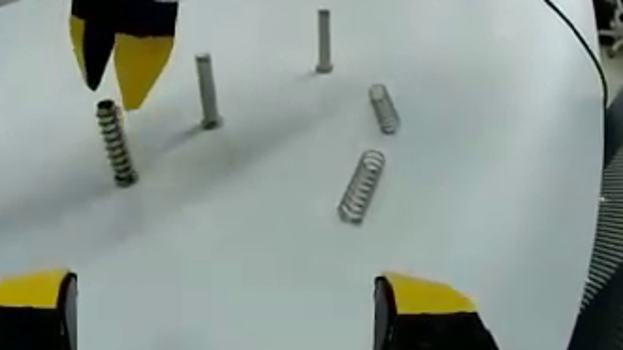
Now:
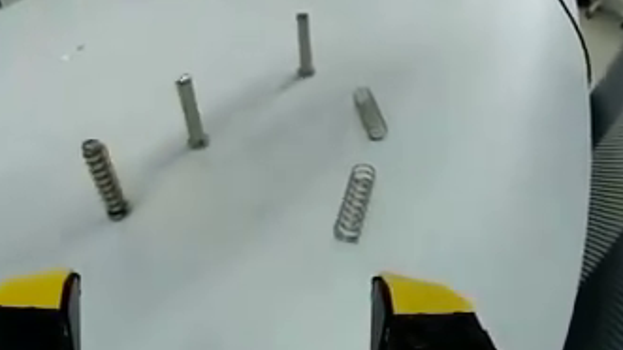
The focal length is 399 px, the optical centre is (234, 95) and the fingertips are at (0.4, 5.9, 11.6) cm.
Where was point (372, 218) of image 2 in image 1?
[378, 202]
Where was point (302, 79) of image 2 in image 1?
[319, 75]
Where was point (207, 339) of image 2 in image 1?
[209, 320]
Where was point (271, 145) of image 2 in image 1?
[284, 131]
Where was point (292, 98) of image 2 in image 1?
[308, 91]
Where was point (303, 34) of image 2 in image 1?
[324, 31]
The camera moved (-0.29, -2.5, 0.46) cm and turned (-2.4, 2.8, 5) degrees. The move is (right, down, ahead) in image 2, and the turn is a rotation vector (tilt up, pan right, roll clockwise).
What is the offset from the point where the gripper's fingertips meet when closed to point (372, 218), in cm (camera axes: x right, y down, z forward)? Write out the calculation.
Same point in image 1: (378, 202)
Lens distortion: significant, but it mostly cancels in the depth
Without the rotation = (378, 202) rotated by (2.4, -2.8, -5) degrees = (363, 171)
Disparity in y = 171 - 218 = -47 px
Pixels from centre = 171 - 95 = 76 px
Depth = (focal length * move down - pixels from centre * move ahead) / disparity = (399 * (-2.5) - 76 * 0.46) / (-47) = (-997.5 - 34.96) / (-47) = -1032.46 / (-47) = 22.0 cm
Right of the camera ≈ 8.2 cm
Down from the camera ≈ 7.3 cm
From the fingertips = (right, down, depth) - fingertips = (8.2, 7.3, 22.0) - (0.4, 5.9, 11.6) = (7.8, 1.4, 10.4) cm
Would the fingertips close on that exact spot? no
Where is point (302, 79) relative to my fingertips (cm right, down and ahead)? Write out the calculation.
Same point in image 1: (319, 75)
Lens distortion: small
Without the rotation = (319, 75) rotated by (2.4, -2.8, -5) degrees = (296, 52)
Disparity in y = 52 - 79 = -27 px
Pixels from centre = 52 - 95 = -43 px
Depth = (focal length * move down - pixels from centre * move ahead) / disparity = (399 * (-2.5) - (-43) * 0.46) / (-27) = (-997.5 - (-19.78)) / (-27) = -977.72 / (-27) = 36.2 cm
Right of the camera = (x - centre x) * depth / focal length = (302 - 234) * 36.2 / 399 = 6.2 cm
Down from the camera = (y - centre y) * depth / focal length = (79 - 95) * 36.2 / 399 = -1.5 cm
From the fingertips = (right, down, depth) - fingertips = (6.2, -1.5, 36.2) - (0.4, 5.9, 11.6) = (5.8, -7.4, 24.6) cm
Would the fingertips close on that exact spot? no
